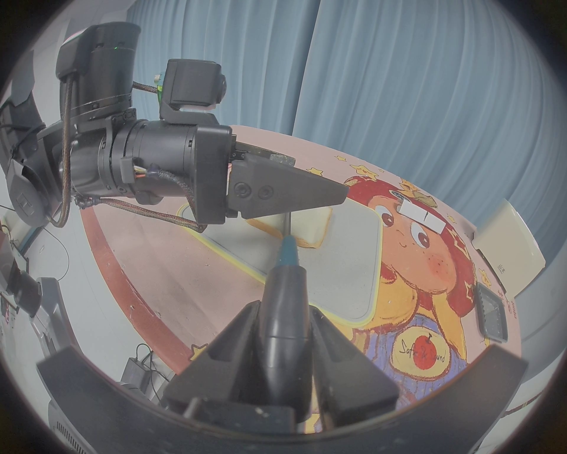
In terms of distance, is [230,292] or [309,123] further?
[309,123]

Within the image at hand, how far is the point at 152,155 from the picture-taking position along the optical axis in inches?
2.63

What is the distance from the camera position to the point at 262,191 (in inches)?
2.74

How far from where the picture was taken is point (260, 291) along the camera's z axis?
0.132 meters

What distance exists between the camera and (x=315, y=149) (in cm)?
42.8

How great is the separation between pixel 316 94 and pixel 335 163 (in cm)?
67.6

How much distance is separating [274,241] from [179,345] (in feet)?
0.443

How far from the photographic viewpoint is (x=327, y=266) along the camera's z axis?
0.518 ft

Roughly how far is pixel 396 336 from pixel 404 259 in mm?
112

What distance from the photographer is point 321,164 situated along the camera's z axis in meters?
0.350

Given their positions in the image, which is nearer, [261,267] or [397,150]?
[261,267]

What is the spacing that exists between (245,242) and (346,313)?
125 mm

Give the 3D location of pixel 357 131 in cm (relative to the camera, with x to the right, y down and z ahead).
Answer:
(43.9, -57.2, 77.3)

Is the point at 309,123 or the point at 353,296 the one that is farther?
the point at 309,123

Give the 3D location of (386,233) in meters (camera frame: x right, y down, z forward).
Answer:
(0.160, 0.011, 0.213)

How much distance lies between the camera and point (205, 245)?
15.5 cm

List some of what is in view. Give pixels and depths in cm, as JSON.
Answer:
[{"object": "knife", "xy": [285, 320], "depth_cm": 6.2}]

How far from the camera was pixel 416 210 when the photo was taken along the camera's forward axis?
242mm
